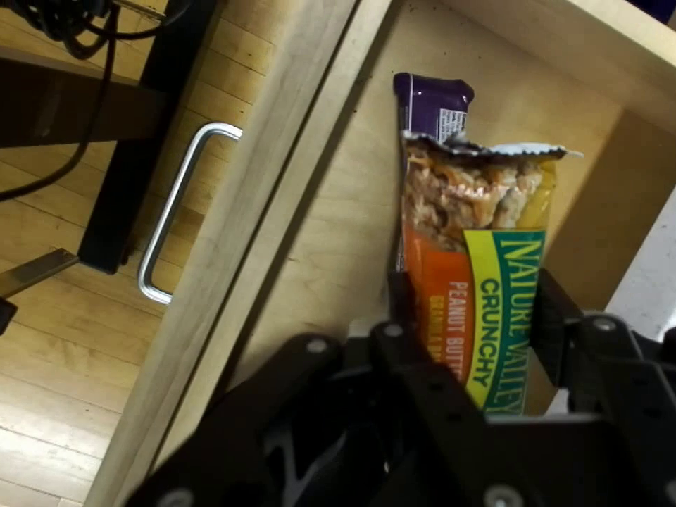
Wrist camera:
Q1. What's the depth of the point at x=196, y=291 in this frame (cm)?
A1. Roughly 22.3 cm.

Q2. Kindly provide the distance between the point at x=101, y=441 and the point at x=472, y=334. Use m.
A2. Roughly 1.194 m.

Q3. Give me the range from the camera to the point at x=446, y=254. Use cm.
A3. Roughly 14.3 cm.

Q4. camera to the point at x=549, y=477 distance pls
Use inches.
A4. Roughly 3.1 in.

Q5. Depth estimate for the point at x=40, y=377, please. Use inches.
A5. Roughly 43.5 in.

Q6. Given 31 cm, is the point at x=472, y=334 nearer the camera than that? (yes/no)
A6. Yes.

